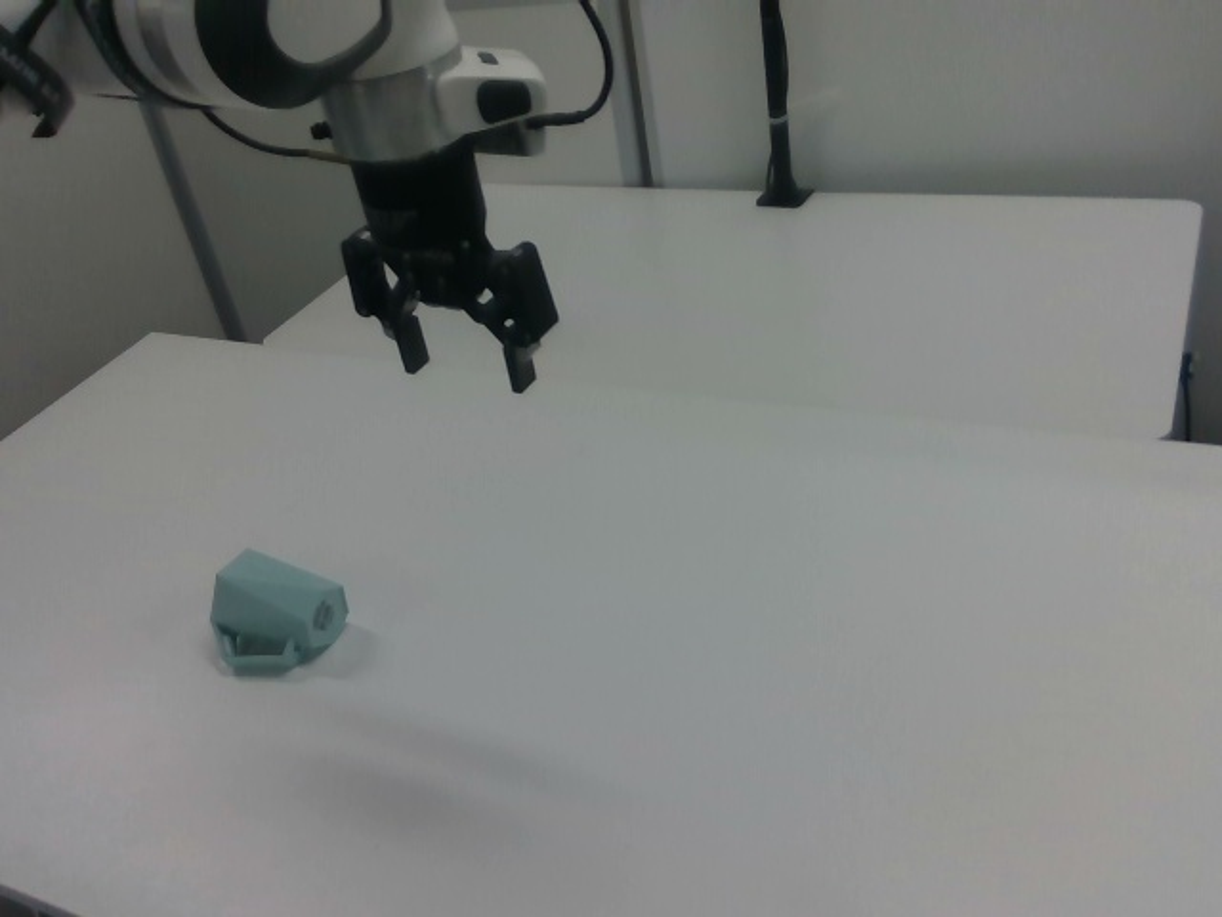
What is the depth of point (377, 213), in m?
0.699
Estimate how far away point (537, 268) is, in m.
0.722
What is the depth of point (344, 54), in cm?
58.0
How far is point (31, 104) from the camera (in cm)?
58.7
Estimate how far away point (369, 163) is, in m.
0.688
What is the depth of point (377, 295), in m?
0.798
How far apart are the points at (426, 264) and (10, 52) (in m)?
0.257
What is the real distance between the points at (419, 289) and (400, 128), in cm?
12.8
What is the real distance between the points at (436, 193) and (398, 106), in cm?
5.8
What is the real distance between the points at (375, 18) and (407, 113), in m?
0.067
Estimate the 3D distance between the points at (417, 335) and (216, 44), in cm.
28.9
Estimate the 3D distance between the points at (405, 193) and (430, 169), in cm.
2.1
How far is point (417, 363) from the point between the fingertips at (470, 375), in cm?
4.3
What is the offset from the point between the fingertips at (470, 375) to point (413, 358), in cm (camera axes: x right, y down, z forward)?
-4.1, -1.3, 1.0
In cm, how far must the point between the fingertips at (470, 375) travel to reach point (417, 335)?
4.9
